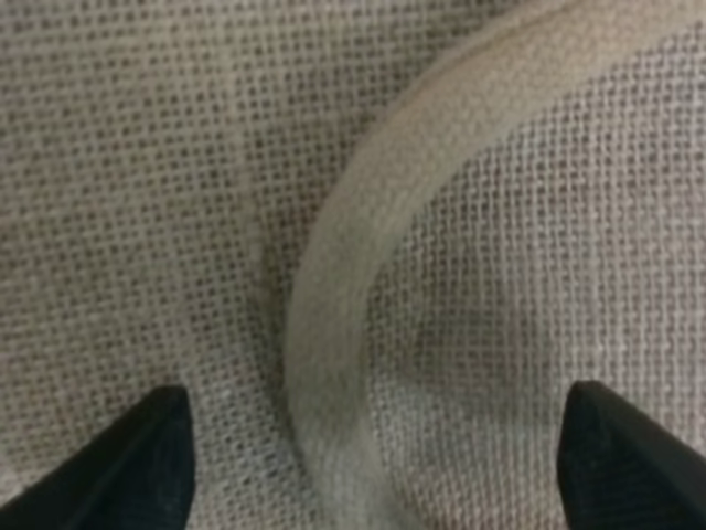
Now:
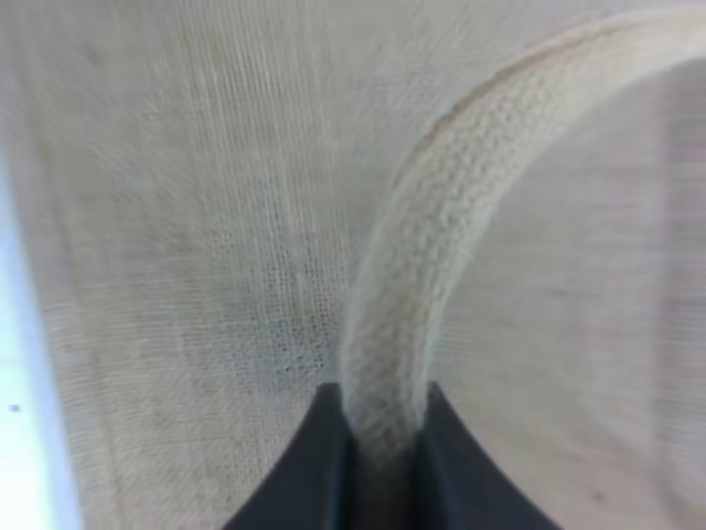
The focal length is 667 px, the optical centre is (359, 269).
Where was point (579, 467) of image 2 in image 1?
out of view
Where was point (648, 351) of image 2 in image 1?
out of view
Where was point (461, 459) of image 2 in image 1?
on the gripper
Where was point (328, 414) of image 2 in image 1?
on the gripper
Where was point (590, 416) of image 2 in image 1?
out of view
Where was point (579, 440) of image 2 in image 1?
out of view
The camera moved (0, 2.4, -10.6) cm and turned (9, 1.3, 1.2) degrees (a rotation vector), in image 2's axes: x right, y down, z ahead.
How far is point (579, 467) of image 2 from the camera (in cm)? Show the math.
Match in image 1: out of view, so can't triangulate
Depth ≈ 17.6 cm
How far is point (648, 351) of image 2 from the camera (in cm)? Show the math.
Match in image 1: out of view, so can't triangulate
Depth ≈ 17.0 cm
